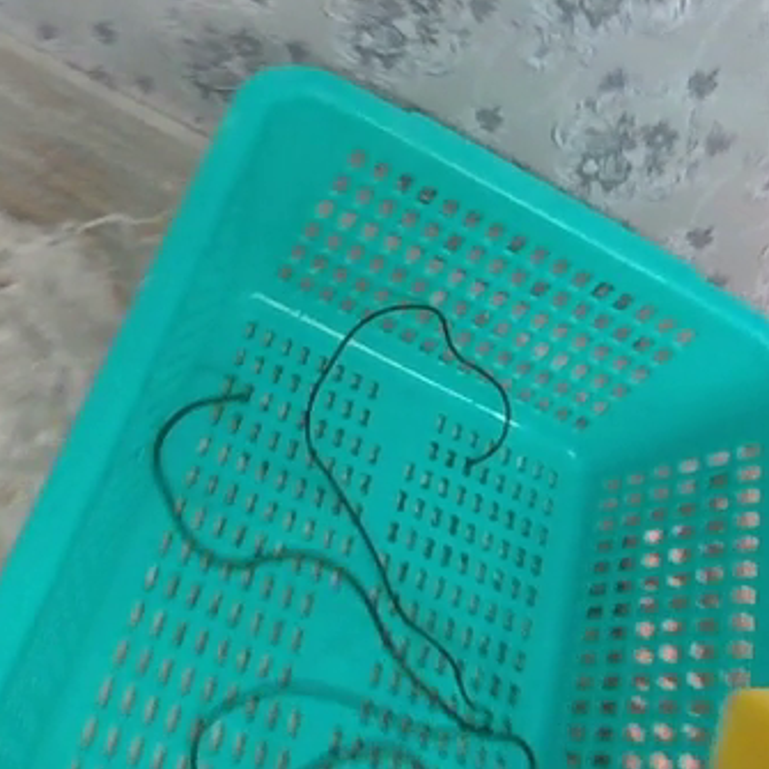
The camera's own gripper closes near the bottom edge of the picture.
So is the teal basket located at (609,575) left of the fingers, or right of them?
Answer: Right.
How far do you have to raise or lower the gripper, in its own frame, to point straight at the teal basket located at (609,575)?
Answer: 6.5 inches down.
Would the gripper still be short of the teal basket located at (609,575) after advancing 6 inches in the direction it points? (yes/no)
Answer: Yes.
